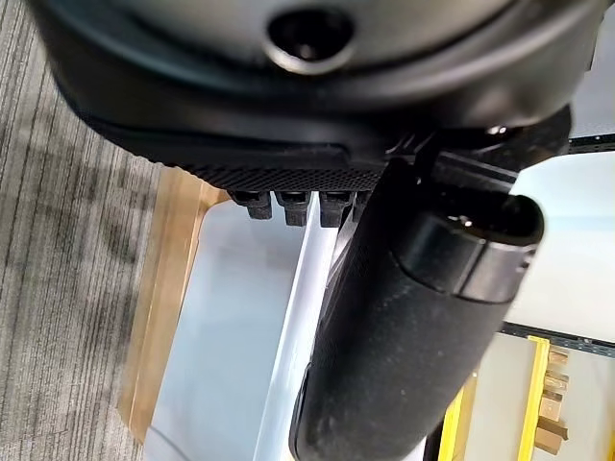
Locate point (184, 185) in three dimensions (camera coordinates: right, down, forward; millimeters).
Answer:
(-242, -98, 504)

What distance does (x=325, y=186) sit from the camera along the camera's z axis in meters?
0.109

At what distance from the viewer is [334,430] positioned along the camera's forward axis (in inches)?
3.22

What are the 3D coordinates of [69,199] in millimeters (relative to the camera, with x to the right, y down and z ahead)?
(-420, -71, 477)

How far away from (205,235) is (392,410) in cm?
41.3

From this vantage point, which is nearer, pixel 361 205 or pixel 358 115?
pixel 358 115

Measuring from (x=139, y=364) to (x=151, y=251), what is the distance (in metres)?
0.210

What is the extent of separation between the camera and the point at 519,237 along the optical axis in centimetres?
5.7

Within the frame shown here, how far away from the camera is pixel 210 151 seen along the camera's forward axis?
6.0 cm

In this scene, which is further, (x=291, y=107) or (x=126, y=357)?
(x=126, y=357)

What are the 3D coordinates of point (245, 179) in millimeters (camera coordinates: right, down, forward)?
(-27, -22, 100)

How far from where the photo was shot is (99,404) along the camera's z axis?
0.546 meters

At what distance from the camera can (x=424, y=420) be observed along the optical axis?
7.7 centimetres

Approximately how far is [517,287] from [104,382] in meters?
0.715

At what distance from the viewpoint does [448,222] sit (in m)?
0.055

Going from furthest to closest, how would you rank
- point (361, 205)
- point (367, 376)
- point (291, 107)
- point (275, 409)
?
point (275, 409), point (361, 205), point (367, 376), point (291, 107)

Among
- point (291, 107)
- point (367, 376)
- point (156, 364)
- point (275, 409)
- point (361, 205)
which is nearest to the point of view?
point (291, 107)

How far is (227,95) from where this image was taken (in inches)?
1.87

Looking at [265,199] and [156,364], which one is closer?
[265,199]

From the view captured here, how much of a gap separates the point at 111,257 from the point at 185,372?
266 millimetres

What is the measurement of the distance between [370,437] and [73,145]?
0.614 meters

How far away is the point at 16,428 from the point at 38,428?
0.032m

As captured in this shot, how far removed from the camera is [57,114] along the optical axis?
45.2cm
